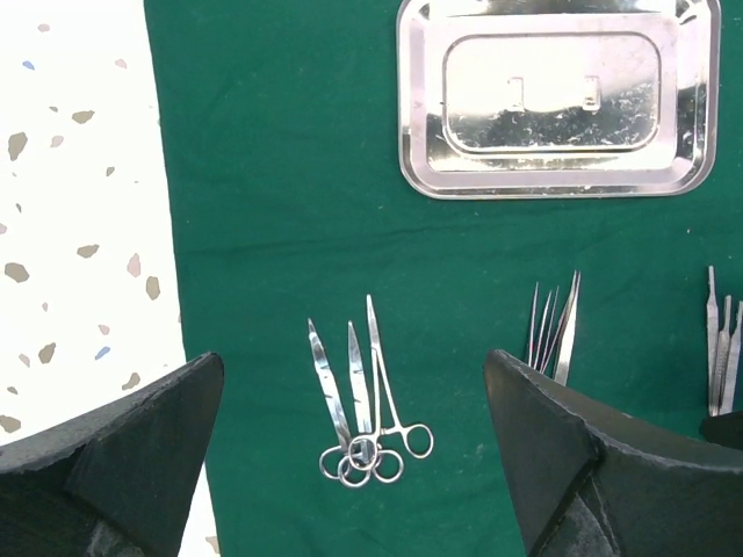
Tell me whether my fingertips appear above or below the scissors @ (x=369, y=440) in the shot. Above.
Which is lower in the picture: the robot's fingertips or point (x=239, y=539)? Point (x=239, y=539).
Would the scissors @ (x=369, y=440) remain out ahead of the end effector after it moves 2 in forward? Yes.
